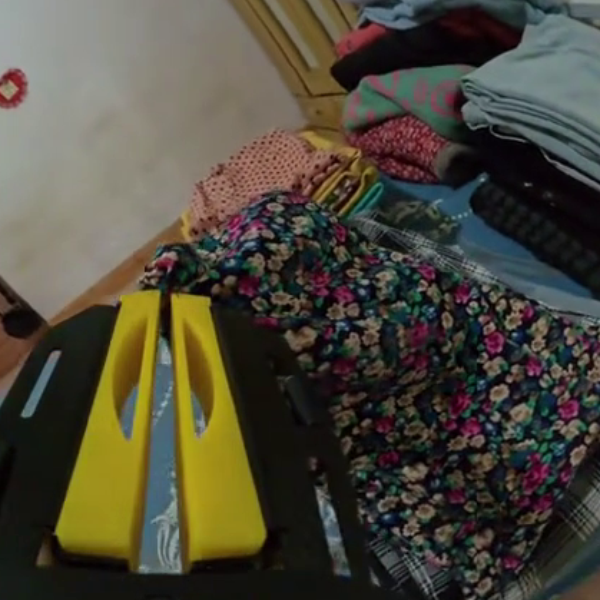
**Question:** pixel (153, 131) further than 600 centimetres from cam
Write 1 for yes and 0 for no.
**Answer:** 0

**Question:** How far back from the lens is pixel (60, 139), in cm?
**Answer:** Approx. 235.7 centimetres.

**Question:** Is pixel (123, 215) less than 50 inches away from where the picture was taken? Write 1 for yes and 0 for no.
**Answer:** 0

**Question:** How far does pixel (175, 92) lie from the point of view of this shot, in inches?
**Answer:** Approx. 99.1 inches.

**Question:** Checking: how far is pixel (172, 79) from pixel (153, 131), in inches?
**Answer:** Approx. 15.5 inches.

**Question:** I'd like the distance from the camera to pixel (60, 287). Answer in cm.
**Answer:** Approx. 283.2 centimetres.

